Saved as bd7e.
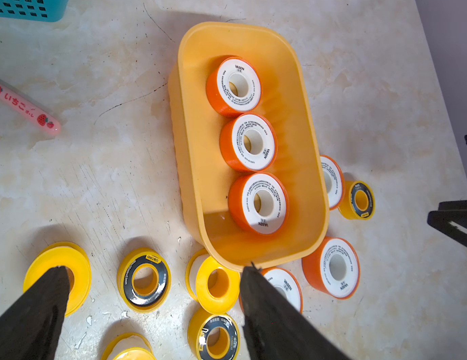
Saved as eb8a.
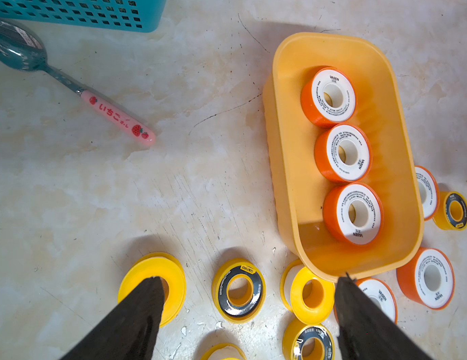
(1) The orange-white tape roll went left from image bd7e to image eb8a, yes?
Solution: No
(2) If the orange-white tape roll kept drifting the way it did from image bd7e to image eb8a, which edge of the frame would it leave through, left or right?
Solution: Right
